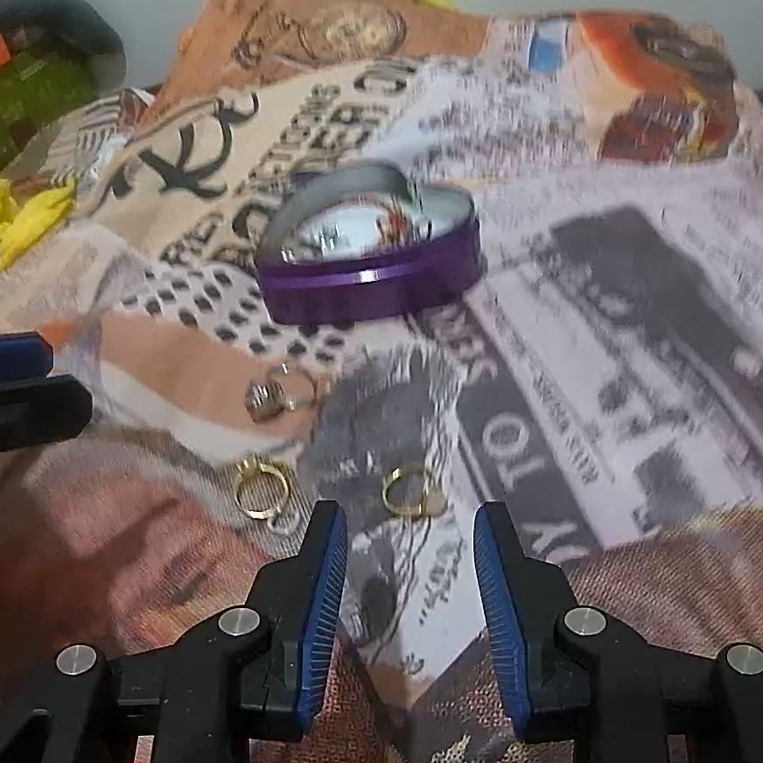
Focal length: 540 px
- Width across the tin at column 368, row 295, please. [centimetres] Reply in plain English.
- Side to side, the width of the tin at column 368, row 295 is about 9.8 cm.
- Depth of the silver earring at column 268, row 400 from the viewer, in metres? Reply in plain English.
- The estimated depth of the silver earring at column 268, row 400 from the camera is 0.205 m.
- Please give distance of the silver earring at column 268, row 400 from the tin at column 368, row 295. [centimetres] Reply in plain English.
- The tin at column 368, row 295 lies at a distance from the silver earring at column 268, row 400 of about 6.0 cm.
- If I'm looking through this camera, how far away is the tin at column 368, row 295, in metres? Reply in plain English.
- The range from the camera to the tin at column 368, row 295 is 0.224 m.
